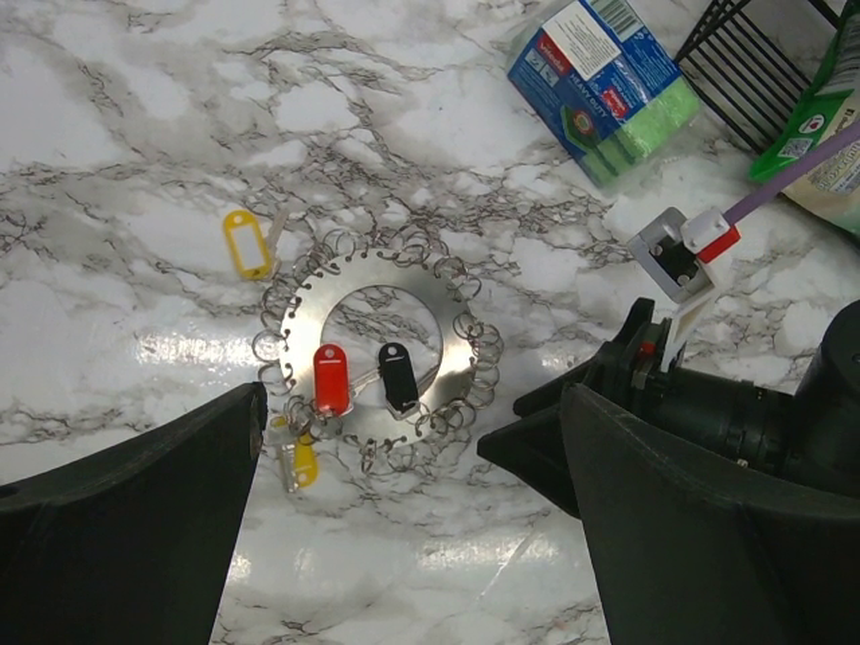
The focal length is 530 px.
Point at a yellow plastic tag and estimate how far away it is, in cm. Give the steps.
Position in the image: (243, 234)
Edge pixels: (234, 211), (259, 279)
Size in pixels = sqrt((259 - 234)^2 + (279 - 211)^2) = 72 px
True size: about 4.9 cm
Distance = focal length * true size / size in pixels = 530 * 4.9 / 72 = 36.1 cm
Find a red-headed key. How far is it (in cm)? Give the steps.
Position in the image: (329, 359)
Edge pixels: (330, 344), (332, 412)
Size in pixels = sqrt((332 - 330)^2 + (412 - 344)^2) = 68 px
True size: about 4.6 cm
Distance = focal length * true size / size in pixels = 530 * 4.6 / 68 = 35.9 cm
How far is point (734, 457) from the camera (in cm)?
25.6
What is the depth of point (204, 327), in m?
0.342
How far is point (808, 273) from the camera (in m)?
0.482
